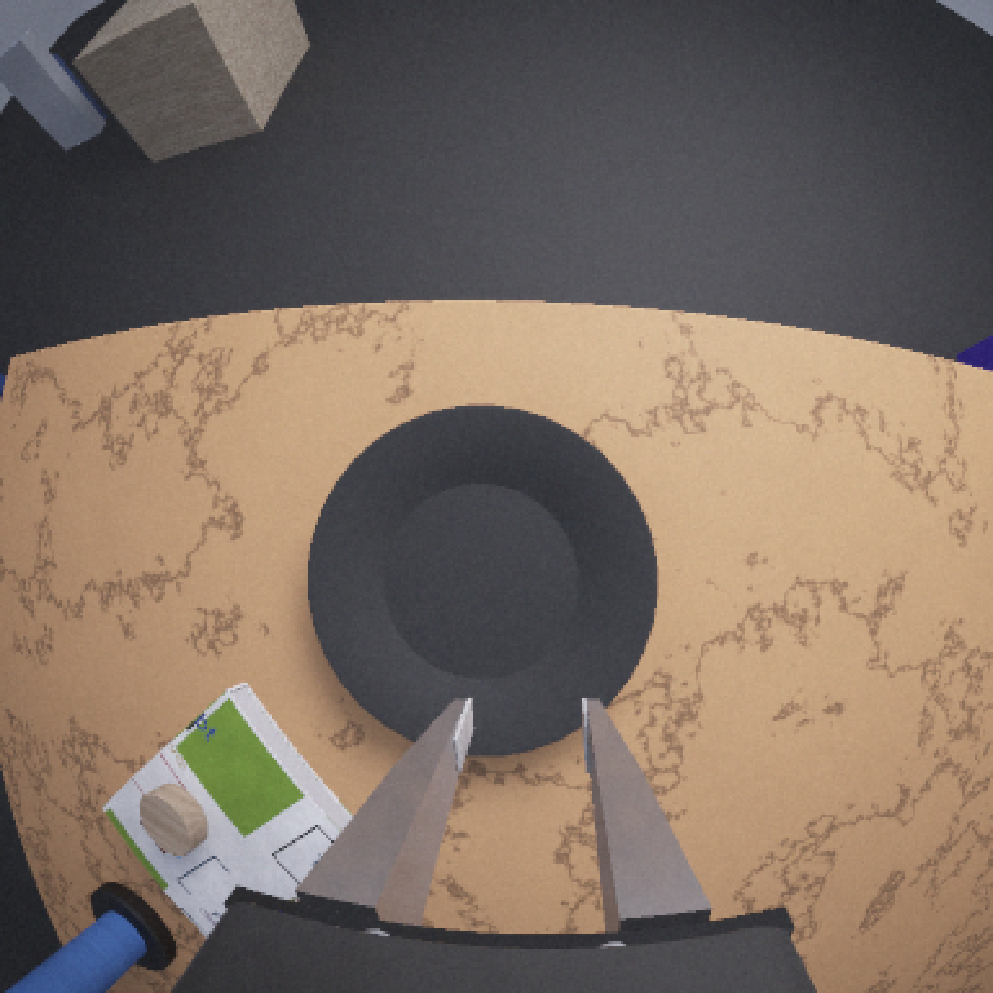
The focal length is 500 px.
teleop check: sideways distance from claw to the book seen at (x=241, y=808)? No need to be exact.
18 cm to the left.
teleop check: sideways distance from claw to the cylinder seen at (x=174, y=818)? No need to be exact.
22 cm to the left.
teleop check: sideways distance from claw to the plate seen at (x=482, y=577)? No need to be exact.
3 cm to the left.
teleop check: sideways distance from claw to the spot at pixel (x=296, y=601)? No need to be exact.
14 cm to the left.
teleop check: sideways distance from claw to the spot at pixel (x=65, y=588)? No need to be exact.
36 cm to the left.
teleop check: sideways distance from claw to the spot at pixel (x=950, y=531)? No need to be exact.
30 cm to the right.
